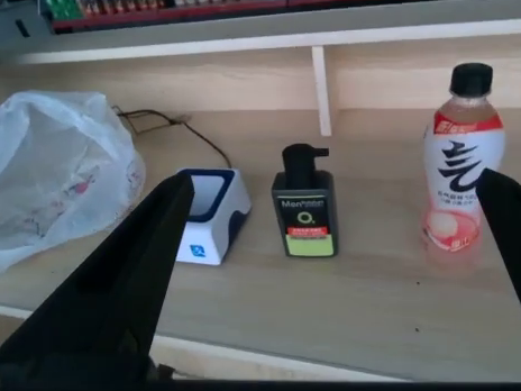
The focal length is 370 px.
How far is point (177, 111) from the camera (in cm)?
82.2
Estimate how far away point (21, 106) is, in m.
0.60
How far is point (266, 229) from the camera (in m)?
0.48
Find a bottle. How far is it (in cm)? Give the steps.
Pixel: (465, 134)
Edges: (424, 156), (501, 158)
Span in the image = √((501 - 424)² + (158 - 156)²) = 77 px
Physical span ≈ 5.5 cm
Depth = focal length × physical span / span in the image = 370 × 5.5 / 77 = 26.4 cm
